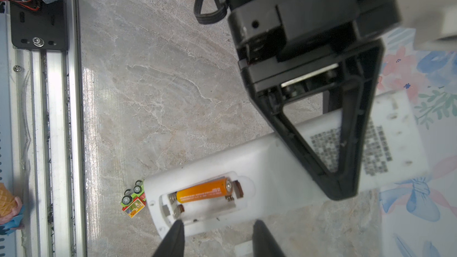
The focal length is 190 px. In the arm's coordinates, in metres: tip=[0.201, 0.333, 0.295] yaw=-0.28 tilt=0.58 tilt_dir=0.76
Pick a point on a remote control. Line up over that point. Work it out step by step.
Remote control: at (278, 159)
Going straight down, the gripper lands at: (199, 201)
Error right in the picture: about 0.045 m
Error up in the picture: about 0.029 m
Picture right, in the arm's axes = (cos(yaw), sin(yaw)) = (cos(-0.28), sin(-0.28)) = (0.961, -0.276)
Picture up, in the arm's axes = (-sin(yaw), cos(yaw)) = (0.276, 0.961)
Move = error right * picture right + error up * picture up = 0.045 * (0.961, -0.276) + 0.029 * (0.276, 0.961) = (0.051, 0.015) m
New position = tip + move = (0.201, 0.333) + (0.051, 0.015) = (0.252, 0.348) m
Distance to move = sqrt(0.051^2 + 0.015^2) = 0.053 m
Already lined up (within 0.02 m)? 0.053 >= 0.02, so no
